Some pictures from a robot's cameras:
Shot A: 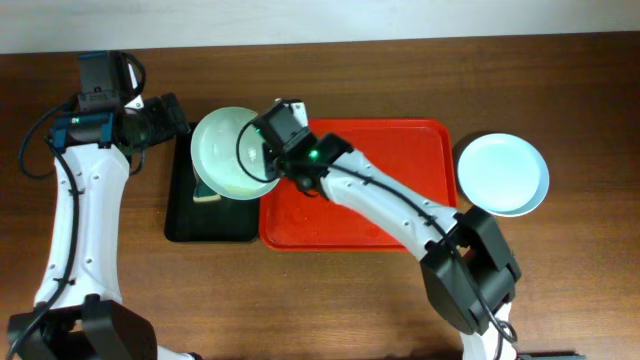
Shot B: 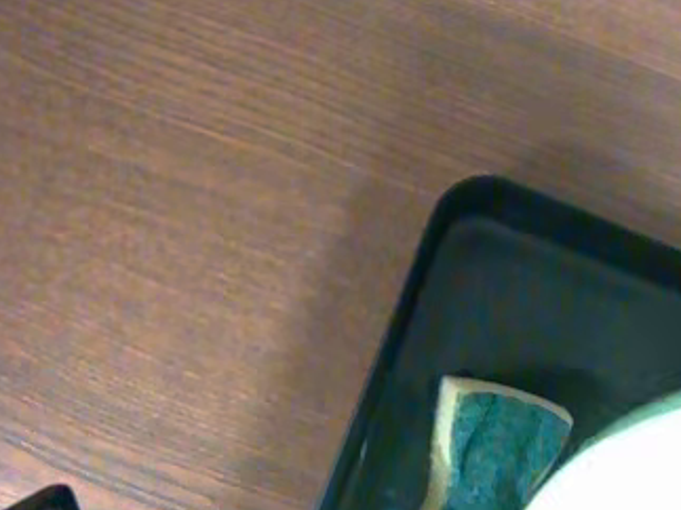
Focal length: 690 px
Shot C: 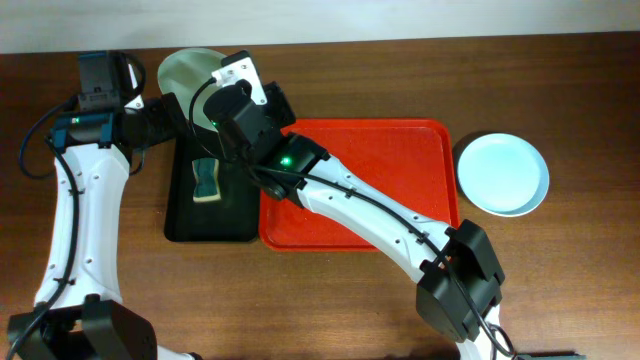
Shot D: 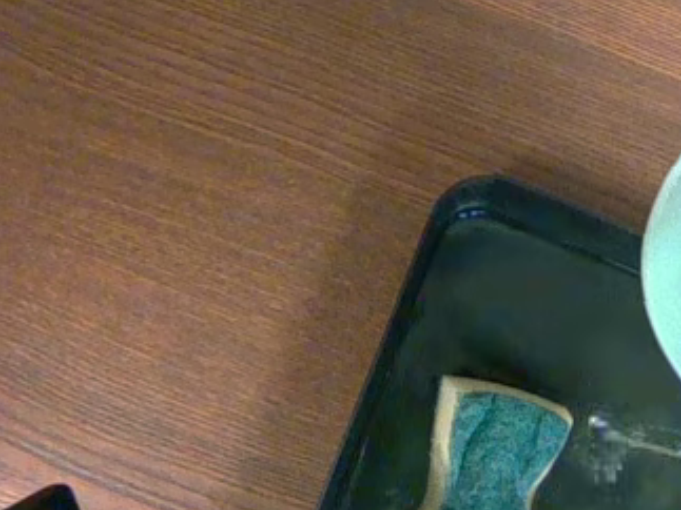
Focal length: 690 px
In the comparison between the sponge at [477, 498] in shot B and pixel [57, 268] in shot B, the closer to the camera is the sponge at [477, 498] in shot B.
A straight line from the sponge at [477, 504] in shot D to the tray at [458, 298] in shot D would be four inches long.
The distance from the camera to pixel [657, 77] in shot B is thirteen inches.
